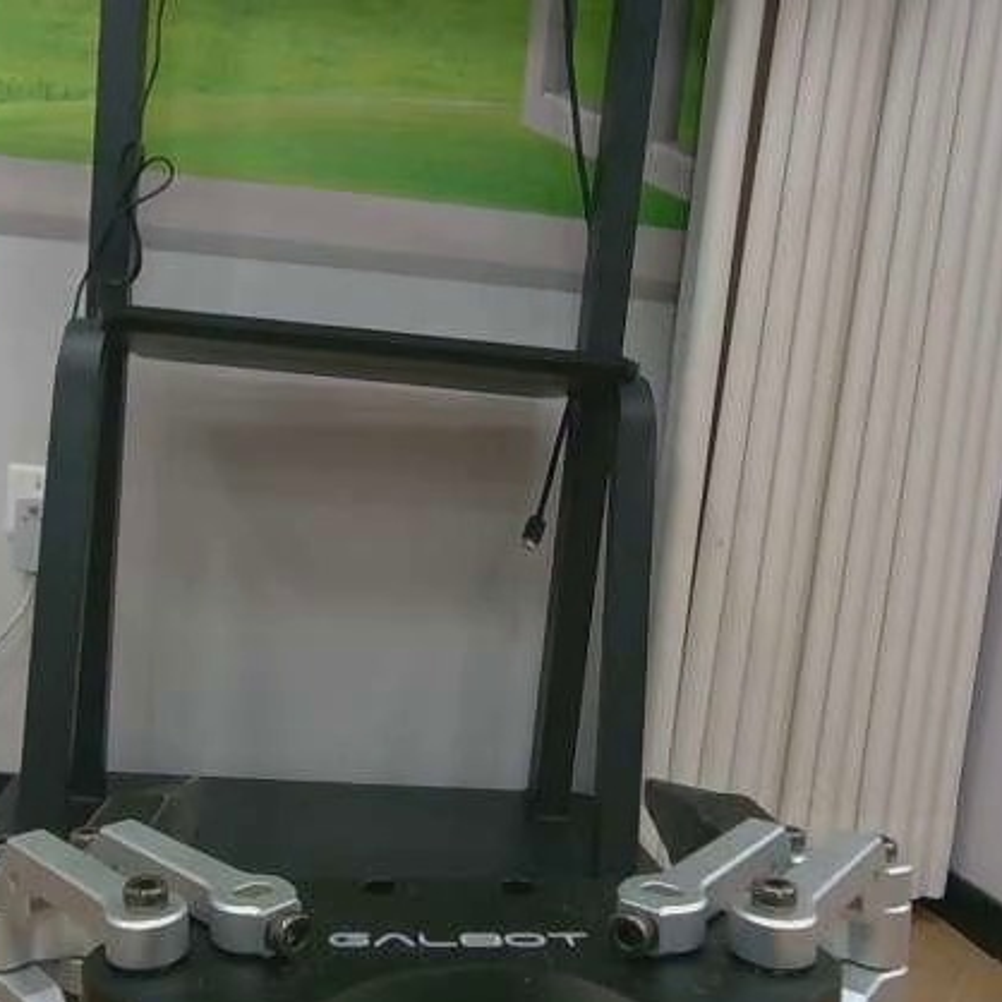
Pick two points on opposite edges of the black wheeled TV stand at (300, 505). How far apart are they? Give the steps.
Real size ≈ 54.7 cm
Opposite edges: (46, 495), (649, 519)
Apparent size = √((649 - 46)² + (519 - 495)²) = 603 px
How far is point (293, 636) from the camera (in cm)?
114.0
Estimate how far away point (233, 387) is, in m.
1.092
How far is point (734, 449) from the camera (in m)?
0.996
